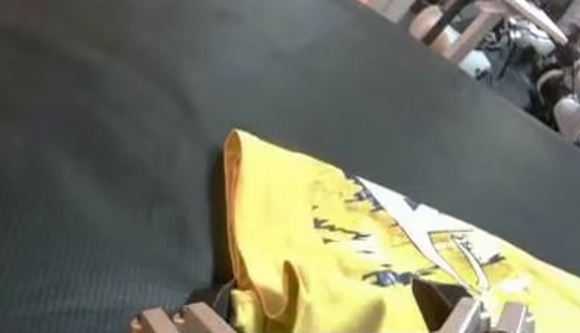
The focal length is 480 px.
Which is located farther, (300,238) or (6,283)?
(300,238)

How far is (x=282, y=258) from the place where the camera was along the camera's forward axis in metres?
0.252

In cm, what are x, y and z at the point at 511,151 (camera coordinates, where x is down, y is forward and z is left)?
(-1.7, 56.1, -26.3)

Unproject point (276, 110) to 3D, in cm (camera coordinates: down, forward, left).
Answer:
(-3.9, 34.2, 0.9)

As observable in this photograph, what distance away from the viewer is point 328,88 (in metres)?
0.405

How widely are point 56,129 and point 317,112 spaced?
19.6cm

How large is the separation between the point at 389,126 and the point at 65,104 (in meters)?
0.270

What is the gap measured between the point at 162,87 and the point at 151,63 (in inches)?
0.77

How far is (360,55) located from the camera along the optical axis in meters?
0.485

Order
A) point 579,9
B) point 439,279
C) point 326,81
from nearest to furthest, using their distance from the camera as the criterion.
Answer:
point 439,279
point 326,81
point 579,9

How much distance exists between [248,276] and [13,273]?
107mm

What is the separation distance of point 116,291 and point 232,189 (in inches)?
3.18

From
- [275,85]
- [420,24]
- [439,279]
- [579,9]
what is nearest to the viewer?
[439,279]

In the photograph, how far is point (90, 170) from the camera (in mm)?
226

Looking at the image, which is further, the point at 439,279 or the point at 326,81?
the point at 326,81

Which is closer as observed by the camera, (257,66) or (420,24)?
(257,66)

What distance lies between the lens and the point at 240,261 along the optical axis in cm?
24.3

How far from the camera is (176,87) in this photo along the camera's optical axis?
298 mm

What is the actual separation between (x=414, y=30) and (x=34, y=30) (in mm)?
3007

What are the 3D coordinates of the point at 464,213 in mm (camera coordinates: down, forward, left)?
(40, 404, -149)

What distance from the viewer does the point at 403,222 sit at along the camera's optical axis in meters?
0.314

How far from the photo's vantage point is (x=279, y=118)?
1.114 ft

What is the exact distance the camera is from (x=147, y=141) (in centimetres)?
25.7
